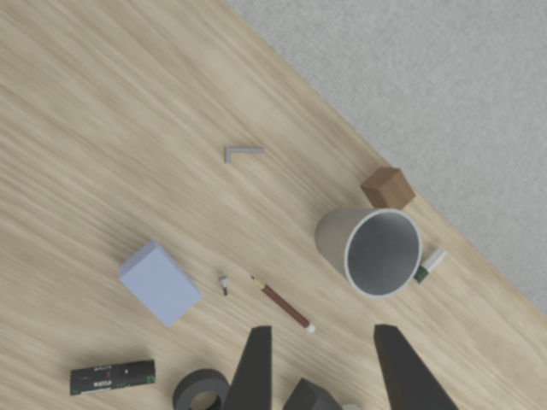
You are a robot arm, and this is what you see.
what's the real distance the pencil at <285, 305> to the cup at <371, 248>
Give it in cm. 10.8 cm
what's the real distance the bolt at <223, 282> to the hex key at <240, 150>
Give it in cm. 12.7 cm
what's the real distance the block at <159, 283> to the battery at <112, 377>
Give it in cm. 9.6 cm
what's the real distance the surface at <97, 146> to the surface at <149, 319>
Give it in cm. 16.4 cm
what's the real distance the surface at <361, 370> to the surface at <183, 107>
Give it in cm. 35.6 cm
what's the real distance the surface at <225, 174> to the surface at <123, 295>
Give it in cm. 14.3 cm
